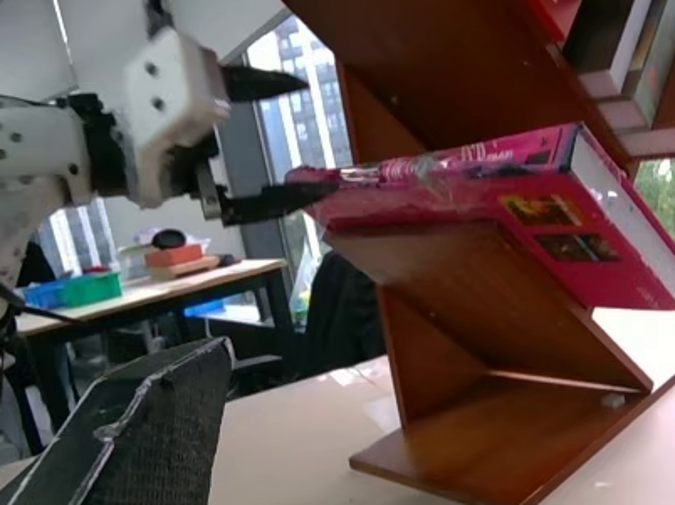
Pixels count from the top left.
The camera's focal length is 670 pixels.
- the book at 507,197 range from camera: 35.3 centimeters
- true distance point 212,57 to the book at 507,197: 16.8 centimeters
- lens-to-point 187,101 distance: 32.0 centimeters
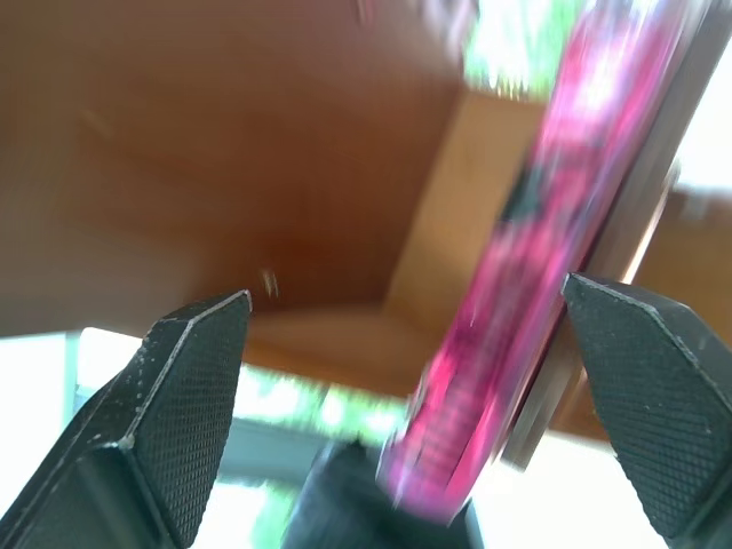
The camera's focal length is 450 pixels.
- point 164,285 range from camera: 19.0 centimeters
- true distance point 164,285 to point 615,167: 17.1 centimeters
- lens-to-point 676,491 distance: 6.7 centimeters
